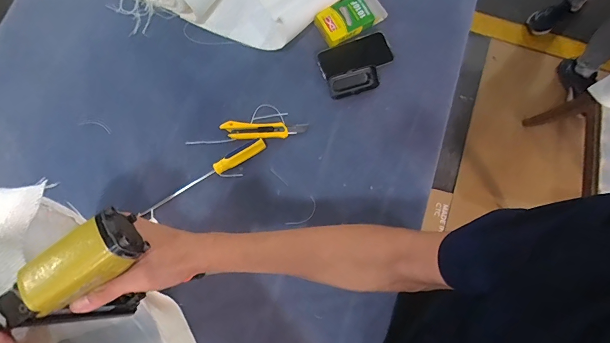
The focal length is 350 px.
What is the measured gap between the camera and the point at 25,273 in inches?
11.43

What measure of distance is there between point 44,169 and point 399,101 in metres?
0.759

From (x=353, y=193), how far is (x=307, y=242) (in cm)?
36.5

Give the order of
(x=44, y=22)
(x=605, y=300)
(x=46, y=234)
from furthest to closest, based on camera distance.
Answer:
(x=44, y=22)
(x=46, y=234)
(x=605, y=300)

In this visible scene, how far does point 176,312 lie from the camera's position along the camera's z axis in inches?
25.63

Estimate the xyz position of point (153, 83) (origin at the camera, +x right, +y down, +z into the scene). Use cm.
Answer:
(-33.3, -19.4, 77.0)

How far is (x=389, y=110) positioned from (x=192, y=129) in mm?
431

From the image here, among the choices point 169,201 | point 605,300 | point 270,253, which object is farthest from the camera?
point 169,201

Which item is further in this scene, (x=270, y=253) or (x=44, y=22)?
(x=44, y=22)

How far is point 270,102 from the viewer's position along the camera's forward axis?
75.8 centimetres

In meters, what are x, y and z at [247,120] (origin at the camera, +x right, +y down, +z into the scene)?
(-0.124, -0.110, 0.755)

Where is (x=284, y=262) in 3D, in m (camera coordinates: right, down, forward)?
(-0.022, 0.098, 0.380)

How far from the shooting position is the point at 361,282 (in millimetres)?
394

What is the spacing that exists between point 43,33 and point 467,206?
4.923 ft

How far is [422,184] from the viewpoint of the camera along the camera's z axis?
28.88 inches

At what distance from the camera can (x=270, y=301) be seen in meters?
0.666

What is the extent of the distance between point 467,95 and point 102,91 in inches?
54.48

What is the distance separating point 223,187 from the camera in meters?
0.726

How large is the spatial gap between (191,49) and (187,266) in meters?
0.575

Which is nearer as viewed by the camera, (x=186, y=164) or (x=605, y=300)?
(x=605, y=300)

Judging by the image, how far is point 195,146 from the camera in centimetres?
74.1

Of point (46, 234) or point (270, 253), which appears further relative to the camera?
point (46, 234)

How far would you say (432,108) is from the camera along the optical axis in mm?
777
